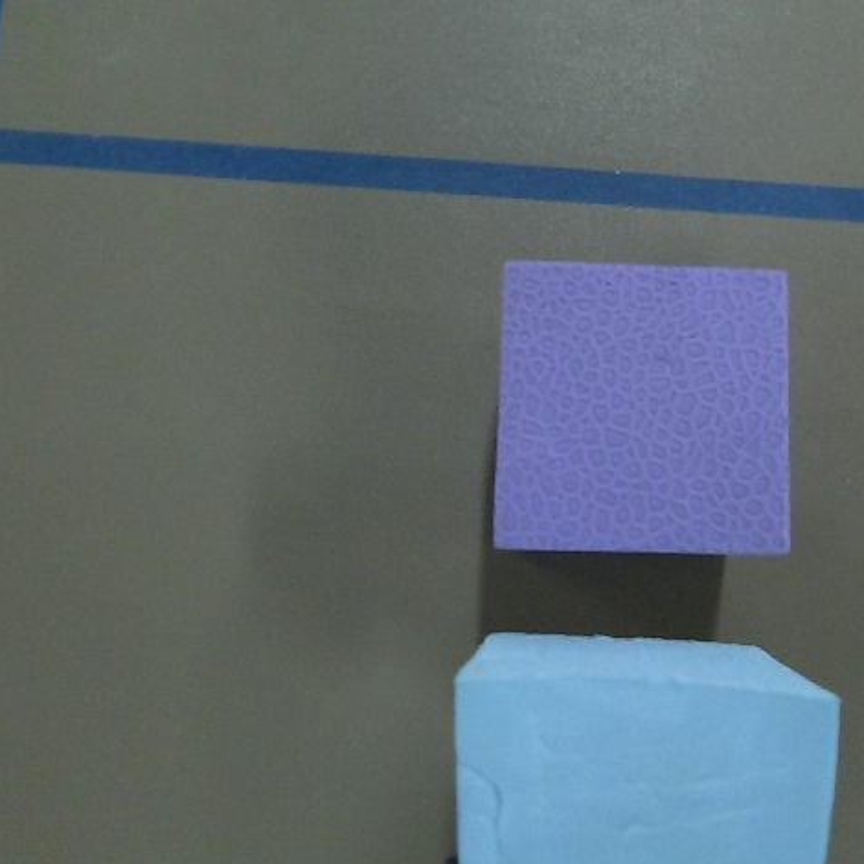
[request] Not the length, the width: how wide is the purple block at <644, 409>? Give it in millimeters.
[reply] approx. 61 millimeters
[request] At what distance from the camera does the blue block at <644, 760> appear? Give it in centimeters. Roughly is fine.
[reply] approx. 14 centimeters
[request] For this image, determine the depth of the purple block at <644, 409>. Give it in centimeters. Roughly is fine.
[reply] approx. 18 centimeters
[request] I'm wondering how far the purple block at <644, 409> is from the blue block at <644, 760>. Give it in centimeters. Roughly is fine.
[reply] approx. 7 centimeters
